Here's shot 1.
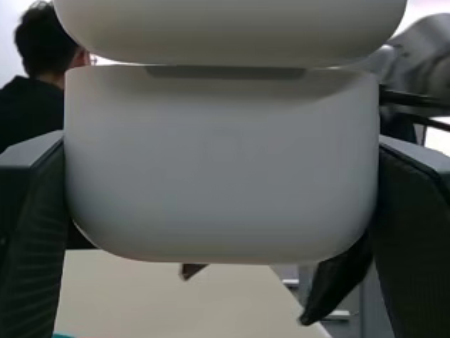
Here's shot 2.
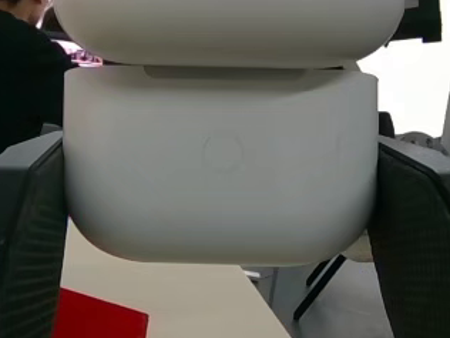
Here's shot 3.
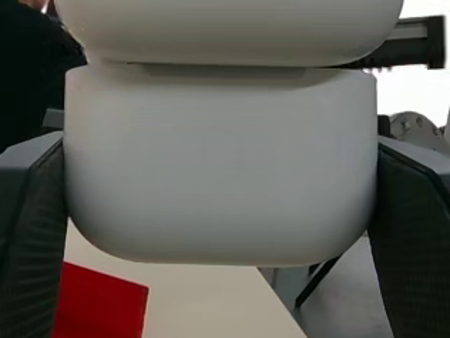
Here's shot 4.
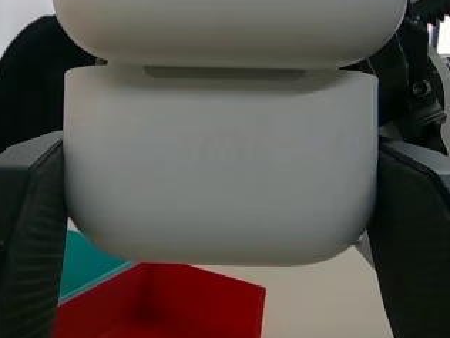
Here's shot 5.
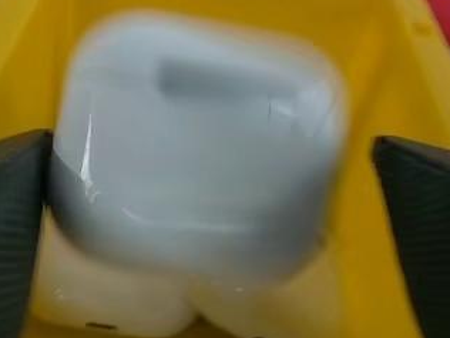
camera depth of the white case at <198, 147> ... 9 cm
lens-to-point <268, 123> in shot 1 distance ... 9 cm
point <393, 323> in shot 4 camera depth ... 9 cm
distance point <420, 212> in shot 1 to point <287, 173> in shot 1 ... 2 cm
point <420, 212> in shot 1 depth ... 8 cm
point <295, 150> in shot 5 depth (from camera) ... 9 cm
